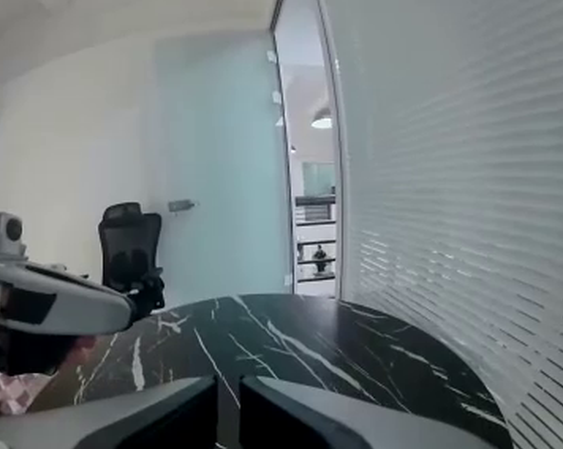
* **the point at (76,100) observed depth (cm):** 147
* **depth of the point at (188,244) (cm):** 177
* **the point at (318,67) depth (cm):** 207
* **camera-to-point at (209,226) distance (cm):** 178
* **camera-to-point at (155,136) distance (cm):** 164
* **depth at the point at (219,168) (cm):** 176
